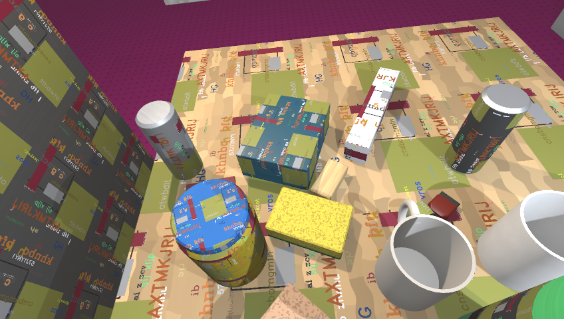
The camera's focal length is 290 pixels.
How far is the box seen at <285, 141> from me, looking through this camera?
43.7 centimetres
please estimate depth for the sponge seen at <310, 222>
38.3 centimetres
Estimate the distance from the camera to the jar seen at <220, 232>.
27.4 centimetres
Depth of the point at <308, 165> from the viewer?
40.6 centimetres
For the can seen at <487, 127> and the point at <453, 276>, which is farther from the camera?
The can seen at <487, 127>
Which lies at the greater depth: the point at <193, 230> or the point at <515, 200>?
The point at <515, 200>
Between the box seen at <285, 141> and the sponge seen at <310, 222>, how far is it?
12.8 centimetres
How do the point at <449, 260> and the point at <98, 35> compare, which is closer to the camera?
The point at <449, 260>
